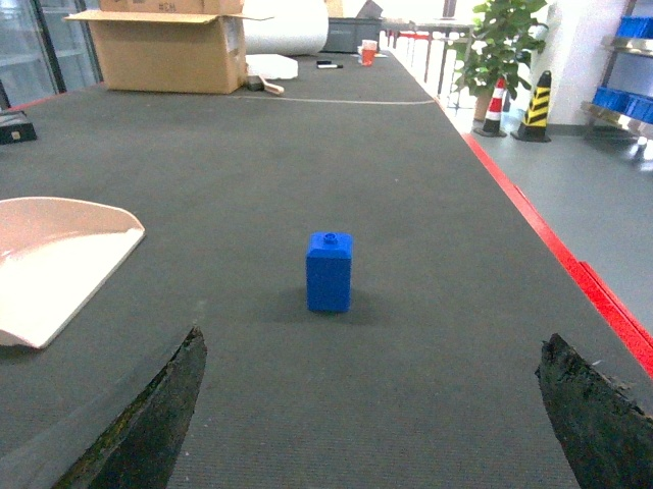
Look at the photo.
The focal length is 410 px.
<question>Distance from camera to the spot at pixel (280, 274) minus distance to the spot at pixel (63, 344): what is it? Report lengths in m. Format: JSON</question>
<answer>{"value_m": 0.11}</answer>
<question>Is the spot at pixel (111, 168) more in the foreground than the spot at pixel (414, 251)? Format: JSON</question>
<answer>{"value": false}</answer>
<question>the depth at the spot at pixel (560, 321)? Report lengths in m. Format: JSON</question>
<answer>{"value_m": 0.44}</answer>
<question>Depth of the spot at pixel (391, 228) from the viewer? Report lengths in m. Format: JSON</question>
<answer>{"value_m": 0.61}</answer>
